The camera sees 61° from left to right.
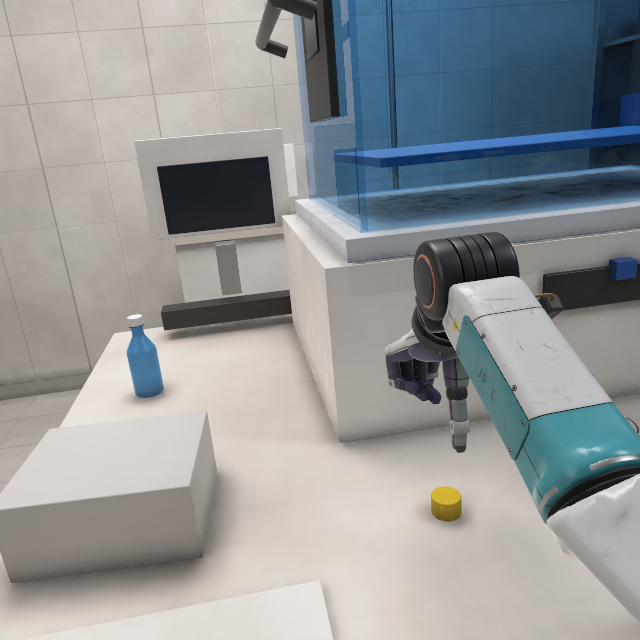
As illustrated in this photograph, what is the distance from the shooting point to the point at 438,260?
1.438 ft

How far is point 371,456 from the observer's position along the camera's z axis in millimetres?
803

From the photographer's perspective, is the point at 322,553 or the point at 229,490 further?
the point at 229,490

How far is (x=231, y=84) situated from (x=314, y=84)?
80.35 inches

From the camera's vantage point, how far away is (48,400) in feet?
9.715

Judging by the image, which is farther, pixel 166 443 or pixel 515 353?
pixel 166 443

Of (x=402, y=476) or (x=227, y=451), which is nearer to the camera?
(x=402, y=476)

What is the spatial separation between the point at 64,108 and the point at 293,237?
7.063 ft

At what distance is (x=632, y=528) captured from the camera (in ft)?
0.917

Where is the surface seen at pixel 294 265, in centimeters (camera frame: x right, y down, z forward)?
(-5.5, -11.7, 116.9)

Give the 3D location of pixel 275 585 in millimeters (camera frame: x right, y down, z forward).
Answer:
(-48, 287, 586)

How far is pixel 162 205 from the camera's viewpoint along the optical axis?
1.290m

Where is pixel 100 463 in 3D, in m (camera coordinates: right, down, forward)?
(-0.267, 0.175, 0.661)

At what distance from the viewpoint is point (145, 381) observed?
104.6 cm

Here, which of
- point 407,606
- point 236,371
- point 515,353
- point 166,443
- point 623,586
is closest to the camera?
point 623,586

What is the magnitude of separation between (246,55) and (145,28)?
1.614 ft

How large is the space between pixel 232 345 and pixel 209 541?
0.674 metres

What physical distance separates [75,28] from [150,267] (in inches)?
46.77

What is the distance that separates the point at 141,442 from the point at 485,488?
452 mm

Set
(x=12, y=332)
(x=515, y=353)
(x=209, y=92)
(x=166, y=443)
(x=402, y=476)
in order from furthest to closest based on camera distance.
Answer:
1. (x=12, y=332)
2. (x=209, y=92)
3. (x=402, y=476)
4. (x=166, y=443)
5. (x=515, y=353)

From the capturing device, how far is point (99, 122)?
2.715m

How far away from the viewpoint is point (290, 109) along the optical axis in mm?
2845

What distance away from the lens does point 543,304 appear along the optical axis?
0.498m
